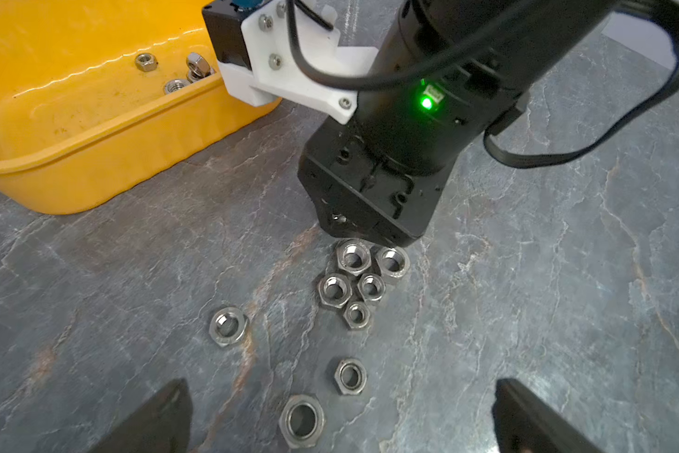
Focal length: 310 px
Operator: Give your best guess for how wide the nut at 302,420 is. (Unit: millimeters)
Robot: 26 millimeters
